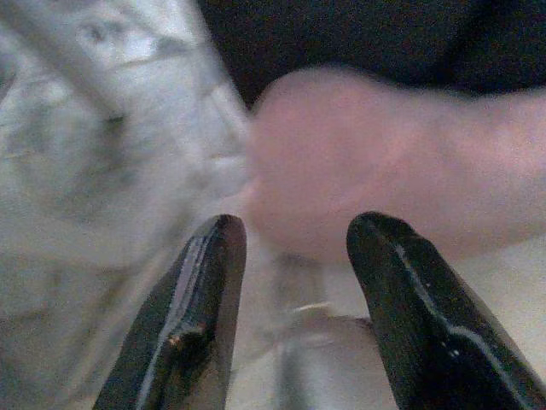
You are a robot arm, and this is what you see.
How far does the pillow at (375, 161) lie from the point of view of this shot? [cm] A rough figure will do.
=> ~28 centimeters
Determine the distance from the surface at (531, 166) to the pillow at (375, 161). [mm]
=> ~131 millimeters
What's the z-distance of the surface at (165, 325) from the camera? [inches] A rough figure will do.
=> ~2 inches
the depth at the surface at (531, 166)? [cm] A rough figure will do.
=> ~28 centimeters
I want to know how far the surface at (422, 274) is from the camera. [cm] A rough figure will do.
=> ~7 centimeters
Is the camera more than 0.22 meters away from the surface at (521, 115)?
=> yes
